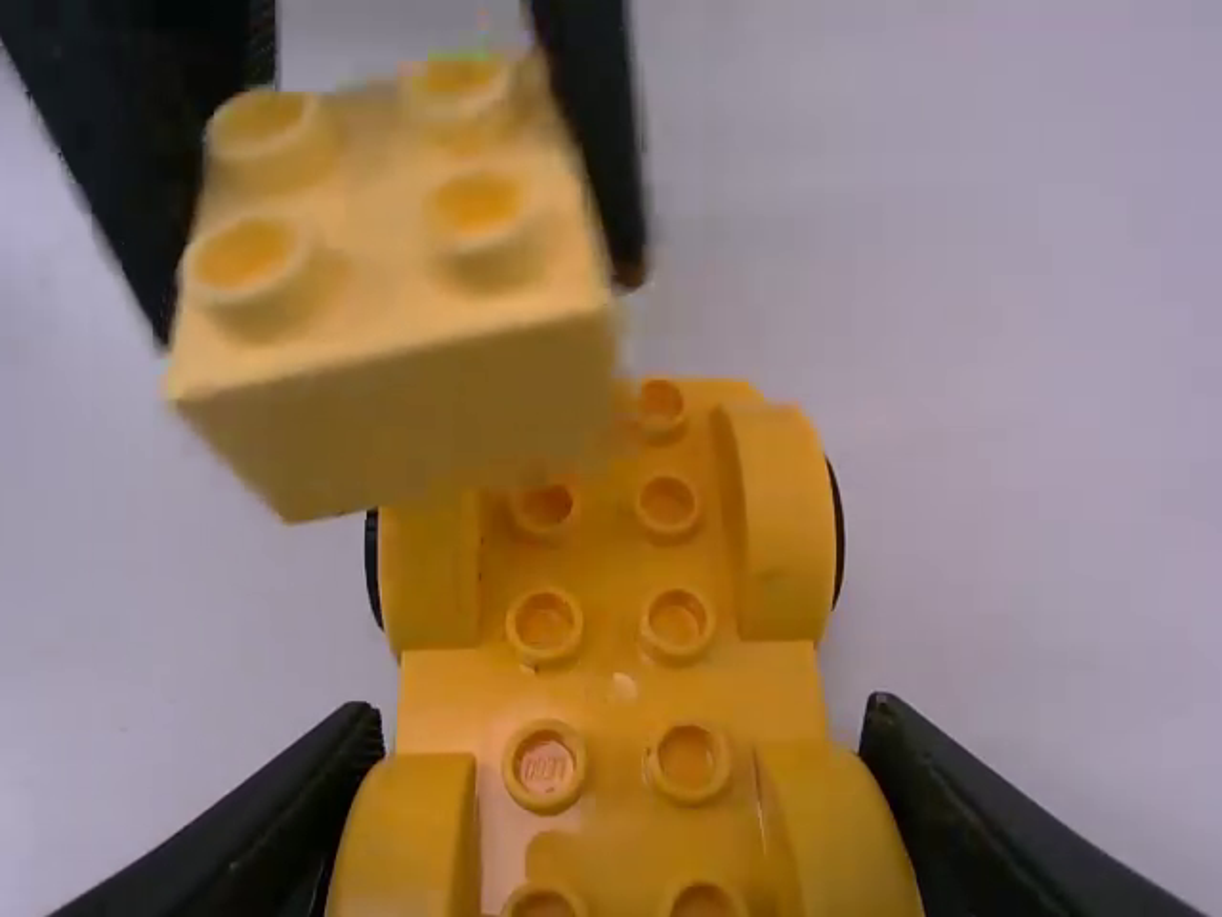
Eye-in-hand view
<question>What does the brick measure across?
A: 3.1 centimeters B: 5.2 centimeters</question>
<answer>A</answer>
<question>How far away from the viewer does the brick sit?
A: 3.2 centimeters B: 5.4 centimeters</question>
<answer>B</answer>
